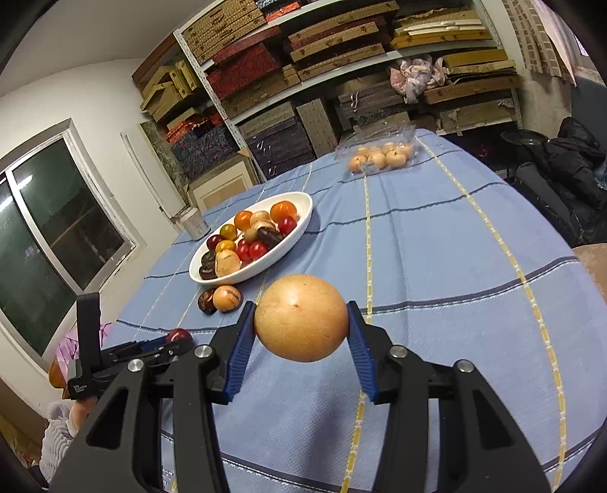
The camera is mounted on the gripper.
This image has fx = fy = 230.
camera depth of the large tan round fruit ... 96 mm
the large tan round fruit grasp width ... 45 mm
